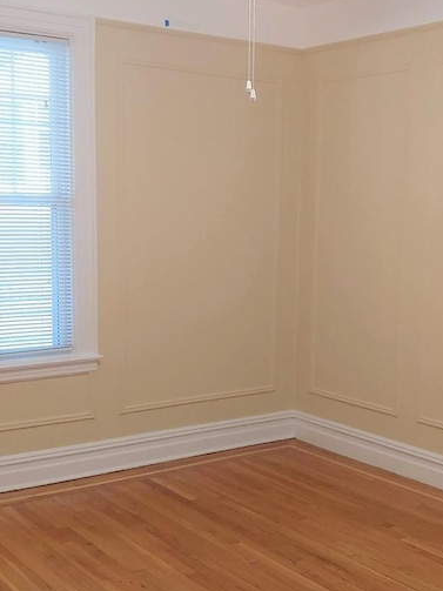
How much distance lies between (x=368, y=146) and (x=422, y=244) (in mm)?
723

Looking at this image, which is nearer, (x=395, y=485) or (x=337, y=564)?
(x=337, y=564)

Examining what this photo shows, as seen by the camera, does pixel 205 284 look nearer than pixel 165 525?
No

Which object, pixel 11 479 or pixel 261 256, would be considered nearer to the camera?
pixel 11 479

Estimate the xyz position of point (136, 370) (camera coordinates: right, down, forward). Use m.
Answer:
(-0.49, 0.44, 4.97)

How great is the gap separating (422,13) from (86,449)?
3.02 m

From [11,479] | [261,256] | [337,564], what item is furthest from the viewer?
[261,256]

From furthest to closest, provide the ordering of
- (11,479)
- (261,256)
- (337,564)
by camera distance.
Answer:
(261,256)
(11,479)
(337,564)

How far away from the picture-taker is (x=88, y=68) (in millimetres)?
4618

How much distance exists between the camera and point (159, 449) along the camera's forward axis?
5057 mm

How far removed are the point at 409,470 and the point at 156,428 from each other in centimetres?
151

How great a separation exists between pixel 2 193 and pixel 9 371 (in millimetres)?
933

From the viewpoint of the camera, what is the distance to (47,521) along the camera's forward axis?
4113 mm

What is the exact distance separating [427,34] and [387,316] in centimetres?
159

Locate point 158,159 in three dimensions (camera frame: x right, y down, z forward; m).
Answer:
(-0.36, -0.79, 4.92)

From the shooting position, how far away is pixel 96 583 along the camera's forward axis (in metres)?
3.43

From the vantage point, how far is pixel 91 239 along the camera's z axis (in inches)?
185

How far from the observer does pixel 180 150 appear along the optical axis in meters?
5.00

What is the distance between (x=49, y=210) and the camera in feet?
15.1

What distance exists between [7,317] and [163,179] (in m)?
1.20

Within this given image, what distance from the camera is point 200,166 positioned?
508 centimetres

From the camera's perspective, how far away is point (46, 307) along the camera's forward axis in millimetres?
4666

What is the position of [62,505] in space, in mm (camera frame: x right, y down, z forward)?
(-808, 1074, 4327)
